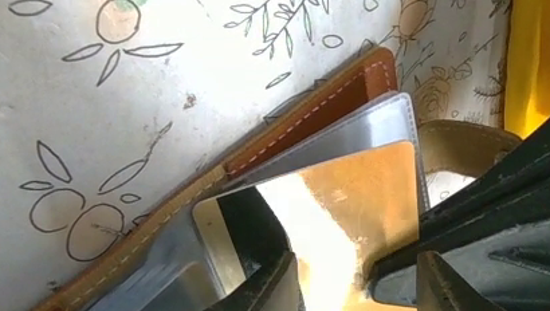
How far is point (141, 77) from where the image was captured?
4.50 inches

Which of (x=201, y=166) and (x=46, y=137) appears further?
(x=201, y=166)

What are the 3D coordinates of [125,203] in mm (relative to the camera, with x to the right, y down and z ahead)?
(-30, 10, 123)

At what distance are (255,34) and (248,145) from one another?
0.026 metres

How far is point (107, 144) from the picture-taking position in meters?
0.115

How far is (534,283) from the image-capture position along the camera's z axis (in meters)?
0.159

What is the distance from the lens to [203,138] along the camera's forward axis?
0.130 metres

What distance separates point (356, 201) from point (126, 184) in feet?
0.182

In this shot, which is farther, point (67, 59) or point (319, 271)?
point (319, 271)

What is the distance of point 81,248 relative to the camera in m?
0.120

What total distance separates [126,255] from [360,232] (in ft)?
0.191

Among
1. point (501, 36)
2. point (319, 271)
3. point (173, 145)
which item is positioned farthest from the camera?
point (501, 36)

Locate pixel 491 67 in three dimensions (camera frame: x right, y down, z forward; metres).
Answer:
(0.082, -0.033, 0.209)

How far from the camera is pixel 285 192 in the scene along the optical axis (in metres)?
0.137

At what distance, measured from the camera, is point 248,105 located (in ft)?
0.443

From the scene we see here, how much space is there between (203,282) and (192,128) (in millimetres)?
34

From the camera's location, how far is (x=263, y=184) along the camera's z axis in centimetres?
13.4

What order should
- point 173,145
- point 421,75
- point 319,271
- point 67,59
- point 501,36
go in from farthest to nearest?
point 501,36 > point 421,75 > point 319,271 > point 173,145 > point 67,59

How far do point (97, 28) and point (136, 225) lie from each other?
0.139 ft

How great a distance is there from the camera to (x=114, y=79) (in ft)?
0.364

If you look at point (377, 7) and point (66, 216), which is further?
point (377, 7)

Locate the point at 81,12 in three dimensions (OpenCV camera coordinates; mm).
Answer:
(-31, -23, 102)
